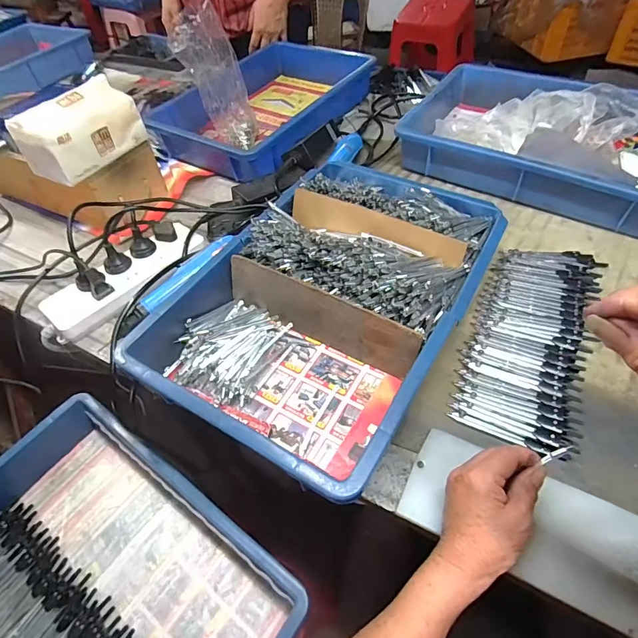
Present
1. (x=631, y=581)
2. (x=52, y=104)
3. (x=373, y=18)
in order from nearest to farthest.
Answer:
(x=631, y=581), (x=52, y=104), (x=373, y=18)

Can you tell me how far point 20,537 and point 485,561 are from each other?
1.828 feet

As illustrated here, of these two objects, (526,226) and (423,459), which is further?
(526,226)

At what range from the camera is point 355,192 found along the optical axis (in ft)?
1.779

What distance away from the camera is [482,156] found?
61.4 centimetres

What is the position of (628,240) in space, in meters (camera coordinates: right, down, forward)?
(0.439, -0.112, 0.576)

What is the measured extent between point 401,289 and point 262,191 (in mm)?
315

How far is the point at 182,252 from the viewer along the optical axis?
0.589 m

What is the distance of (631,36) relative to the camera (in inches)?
66.75

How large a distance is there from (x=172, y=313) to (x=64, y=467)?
32.7cm

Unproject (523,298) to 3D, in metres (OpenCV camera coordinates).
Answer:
(0.260, -0.026, 0.515)

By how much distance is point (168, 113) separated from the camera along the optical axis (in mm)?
782

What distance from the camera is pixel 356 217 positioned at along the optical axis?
0.544m

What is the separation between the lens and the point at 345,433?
16.56 inches

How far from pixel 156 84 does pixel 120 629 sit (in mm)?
1082

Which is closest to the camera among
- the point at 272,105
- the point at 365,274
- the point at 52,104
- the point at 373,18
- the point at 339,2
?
the point at 365,274

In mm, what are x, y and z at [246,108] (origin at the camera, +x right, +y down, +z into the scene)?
(-141, -407, 785)

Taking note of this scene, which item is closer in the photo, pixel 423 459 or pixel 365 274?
pixel 423 459

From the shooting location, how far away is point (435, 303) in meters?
0.450

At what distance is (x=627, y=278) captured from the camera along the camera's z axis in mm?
539

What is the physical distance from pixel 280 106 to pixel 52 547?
87.0cm

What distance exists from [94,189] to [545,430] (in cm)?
66.5

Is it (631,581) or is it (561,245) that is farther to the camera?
(561,245)
